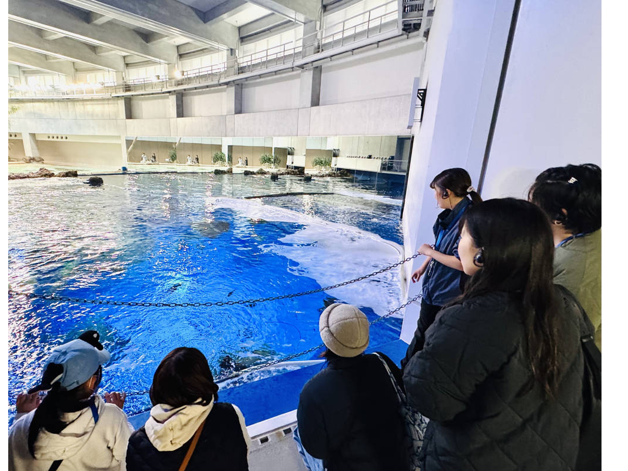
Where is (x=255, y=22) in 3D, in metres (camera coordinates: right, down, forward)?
(-3.07, -11.14, 15.59)

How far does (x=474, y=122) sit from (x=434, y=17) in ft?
16.9

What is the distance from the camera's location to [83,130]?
896 inches

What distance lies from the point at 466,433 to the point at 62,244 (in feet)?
28.9

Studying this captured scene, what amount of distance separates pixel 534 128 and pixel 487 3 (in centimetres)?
132

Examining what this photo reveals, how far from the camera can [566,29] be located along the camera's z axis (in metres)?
1.69

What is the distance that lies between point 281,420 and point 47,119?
3169 centimetres

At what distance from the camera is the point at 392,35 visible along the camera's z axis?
30.9 feet

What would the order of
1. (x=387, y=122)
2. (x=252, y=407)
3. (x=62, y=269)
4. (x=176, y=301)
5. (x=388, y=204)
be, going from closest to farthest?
(x=252, y=407) → (x=176, y=301) → (x=62, y=269) → (x=387, y=122) → (x=388, y=204)

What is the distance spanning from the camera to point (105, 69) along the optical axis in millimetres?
22145

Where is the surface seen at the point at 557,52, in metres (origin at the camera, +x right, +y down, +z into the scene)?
(1.38, -1.04, 1.75)

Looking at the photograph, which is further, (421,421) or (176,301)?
(176,301)

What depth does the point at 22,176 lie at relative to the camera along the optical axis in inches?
607

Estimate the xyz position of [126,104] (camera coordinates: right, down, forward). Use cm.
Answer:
(-1383, -963, 2160)

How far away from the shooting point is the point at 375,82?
1108cm

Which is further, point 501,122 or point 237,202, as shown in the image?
point 237,202

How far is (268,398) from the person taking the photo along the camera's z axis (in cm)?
239

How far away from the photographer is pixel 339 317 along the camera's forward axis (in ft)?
3.86

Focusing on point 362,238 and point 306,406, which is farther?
point 362,238

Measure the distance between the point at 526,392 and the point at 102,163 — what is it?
102 feet

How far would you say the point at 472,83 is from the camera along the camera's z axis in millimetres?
2605

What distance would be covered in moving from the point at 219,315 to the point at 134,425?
7.67 ft

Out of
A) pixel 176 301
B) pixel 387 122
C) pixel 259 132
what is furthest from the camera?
pixel 259 132
